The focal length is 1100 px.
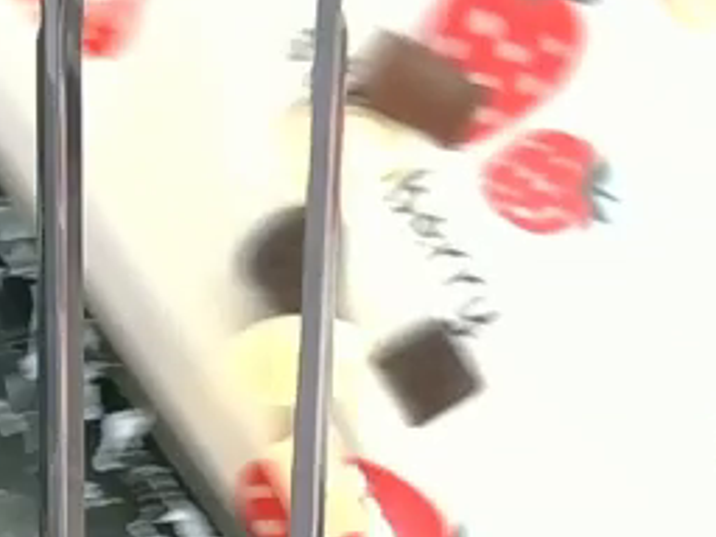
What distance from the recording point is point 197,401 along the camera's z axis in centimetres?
34.1

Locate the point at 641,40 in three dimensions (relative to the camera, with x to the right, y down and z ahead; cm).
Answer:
(8.4, -6.7, 36.2)

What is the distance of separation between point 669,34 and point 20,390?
0.230 m

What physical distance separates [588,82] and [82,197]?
0.524ft

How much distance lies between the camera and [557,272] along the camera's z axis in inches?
14.18

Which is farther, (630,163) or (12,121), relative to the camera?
(630,163)

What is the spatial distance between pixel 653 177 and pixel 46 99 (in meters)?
0.189

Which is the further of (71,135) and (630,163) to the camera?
(630,163)

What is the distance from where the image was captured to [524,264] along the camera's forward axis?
35.9 cm

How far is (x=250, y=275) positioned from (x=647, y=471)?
0.467ft

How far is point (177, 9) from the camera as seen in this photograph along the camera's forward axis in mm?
345

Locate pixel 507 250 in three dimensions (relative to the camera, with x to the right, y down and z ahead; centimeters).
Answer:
(4.6, -0.5, 35.8)

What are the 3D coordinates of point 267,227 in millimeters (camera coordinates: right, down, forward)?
(-29, -12, 348)

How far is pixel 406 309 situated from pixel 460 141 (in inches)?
2.12

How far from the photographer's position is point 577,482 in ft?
1.186

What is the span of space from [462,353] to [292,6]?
0.392 ft

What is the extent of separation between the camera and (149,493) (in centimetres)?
35.0

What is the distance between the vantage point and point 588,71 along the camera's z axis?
360 mm

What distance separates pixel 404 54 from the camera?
0.353m

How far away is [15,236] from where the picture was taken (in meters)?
0.345
